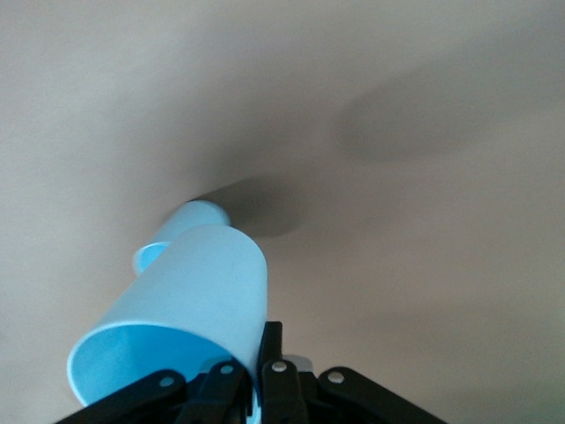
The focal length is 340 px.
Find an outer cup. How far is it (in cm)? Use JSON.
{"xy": [192, 311], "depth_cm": 12.0}
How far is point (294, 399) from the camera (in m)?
0.093
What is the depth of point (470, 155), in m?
0.296
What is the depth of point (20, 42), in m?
0.294
